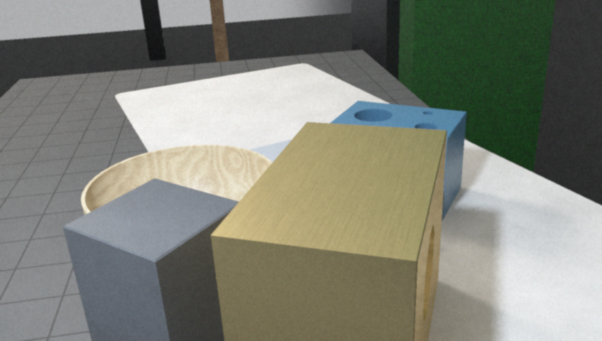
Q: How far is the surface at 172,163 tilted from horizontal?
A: roughly 81 degrees
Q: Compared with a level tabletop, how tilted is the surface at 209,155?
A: roughly 85 degrees
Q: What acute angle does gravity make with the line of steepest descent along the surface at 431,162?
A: roughly 90 degrees
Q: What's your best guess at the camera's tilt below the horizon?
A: roughly 25 degrees
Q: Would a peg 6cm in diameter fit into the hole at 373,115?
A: nope
